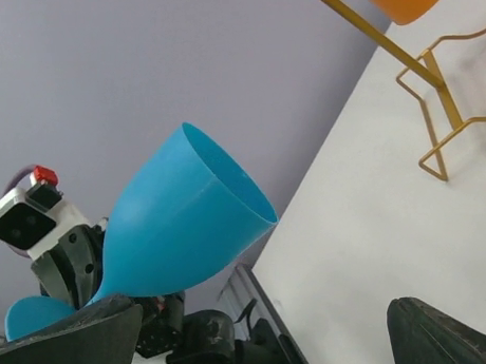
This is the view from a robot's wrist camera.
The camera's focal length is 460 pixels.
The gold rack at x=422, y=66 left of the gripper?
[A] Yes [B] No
B
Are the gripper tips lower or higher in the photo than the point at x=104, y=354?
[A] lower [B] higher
B
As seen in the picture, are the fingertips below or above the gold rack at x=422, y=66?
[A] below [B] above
A
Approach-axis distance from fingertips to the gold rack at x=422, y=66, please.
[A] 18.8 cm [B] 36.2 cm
B
